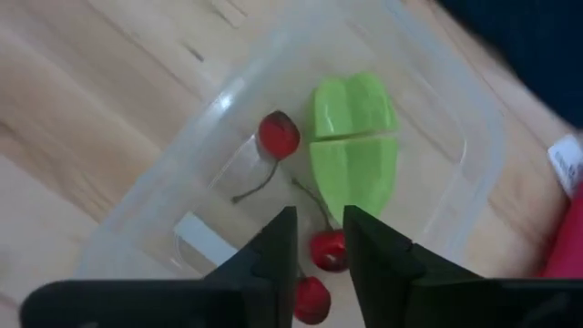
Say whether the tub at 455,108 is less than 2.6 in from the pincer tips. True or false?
False
